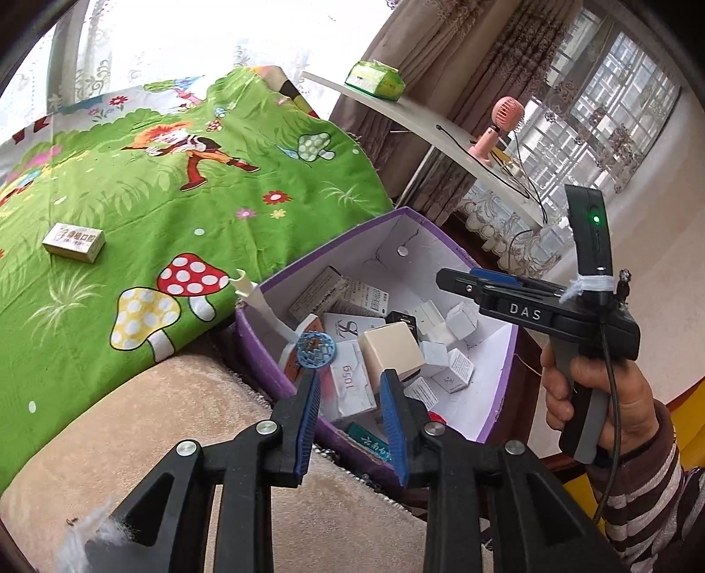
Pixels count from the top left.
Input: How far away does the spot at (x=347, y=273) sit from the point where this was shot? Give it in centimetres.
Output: Approximately 40.3 cm.
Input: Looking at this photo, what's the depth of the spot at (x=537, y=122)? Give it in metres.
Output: Approximately 1.104 m.
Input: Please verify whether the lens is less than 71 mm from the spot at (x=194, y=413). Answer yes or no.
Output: No.
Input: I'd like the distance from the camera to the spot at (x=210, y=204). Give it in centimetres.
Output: Approximately 25.5 cm.
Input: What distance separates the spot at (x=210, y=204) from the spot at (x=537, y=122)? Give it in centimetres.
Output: Approximately 190.3 cm.
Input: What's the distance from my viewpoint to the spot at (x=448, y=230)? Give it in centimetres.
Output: Approximately 166.9 cm.
